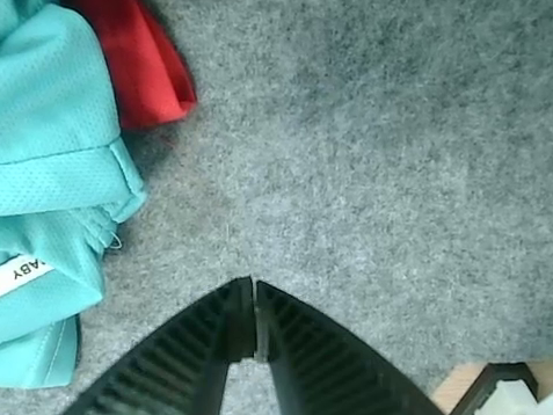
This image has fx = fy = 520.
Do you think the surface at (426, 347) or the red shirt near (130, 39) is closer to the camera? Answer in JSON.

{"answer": "red shirt near (130, 39)"}

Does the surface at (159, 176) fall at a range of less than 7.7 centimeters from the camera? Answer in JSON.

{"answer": false}

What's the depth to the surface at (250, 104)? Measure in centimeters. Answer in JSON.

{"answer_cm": 17.6}

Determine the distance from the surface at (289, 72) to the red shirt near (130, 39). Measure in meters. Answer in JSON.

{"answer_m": 0.050}

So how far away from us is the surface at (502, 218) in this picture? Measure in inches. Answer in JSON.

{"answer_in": 7.2}

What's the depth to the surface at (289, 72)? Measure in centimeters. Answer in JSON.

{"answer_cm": 17.1}

